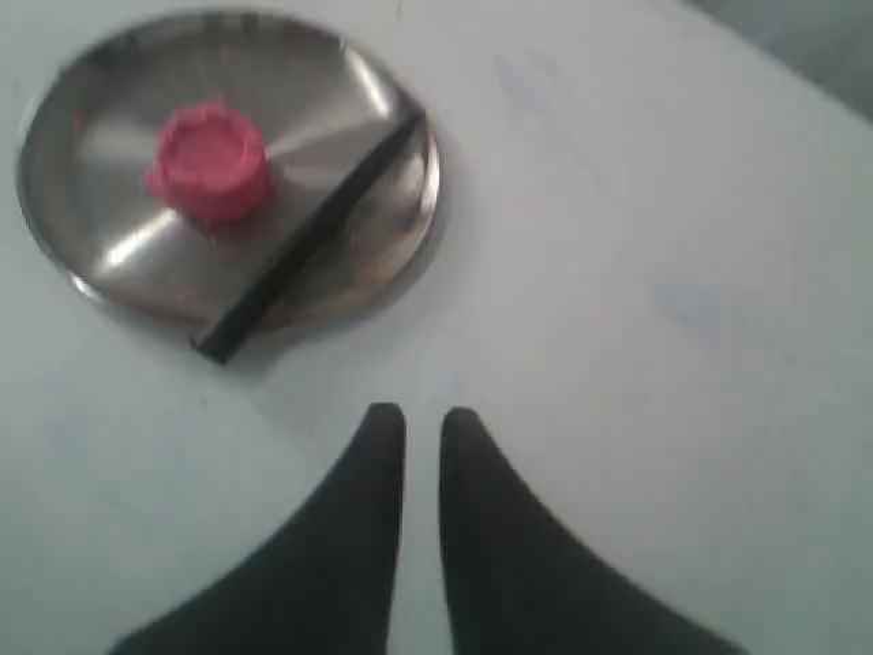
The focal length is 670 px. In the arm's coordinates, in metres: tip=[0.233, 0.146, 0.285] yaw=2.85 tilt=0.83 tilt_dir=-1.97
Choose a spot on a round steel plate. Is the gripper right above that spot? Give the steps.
Round steel plate: pixel (96, 205)
Where the gripper would land: (364, 584)
Error right in the image ≈ -0.196 m
Error up in the image ≈ 0.239 m
Image right, in the arm's axes = (cos(yaw), sin(yaw)) = (cos(2.85), sin(2.85)) = (-0.958, 0.287)
Image up, in the arm's axes = (-sin(yaw), cos(yaw)) = (-0.287, -0.958)
Move = error right × image right + error up × image up = -0.196 × (-0.958, 0.287) + 0.239 × (-0.287, -0.958) = (0.119, -0.285) m
Goal = tip + move = (0.233, 0.146) + (0.119, -0.285) = (0.352, -0.139) m
Distance to move = √(0.119² + (-0.285)²) = 0.309 m
Lined up (within 0.02 m)? 0.309 ≥ 0.02, so no
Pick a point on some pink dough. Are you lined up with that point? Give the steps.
Pink dough: pixel (209, 163)
Where the gripper would land: (364, 584)
Error right in the image ≈ -0.116 m
Error up in the image ≈ 0.252 m
Image right, in the arm's axes = (cos(yaw), sin(yaw)) = (cos(2.85), sin(2.85)) = (-0.958, 0.287)
Image up, in the arm's axes = (-sin(yaw), cos(yaw)) = (-0.287, -0.958)
Move = error right × image right + error up × image up = -0.116 × (-0.958, 0.287) + 0.252 × (-0.287, -0.958) = (0.039, -0.275) m
Goal = tip + move = (0.233, 0.146) + (0.039, -0.275) = (0.272, -0.129) m
Distance to move = √(0.039² + (-0.275)²) = 0.278 m
Lined up (within 0.02 m)? 0.278 ≥ 0.02, so no
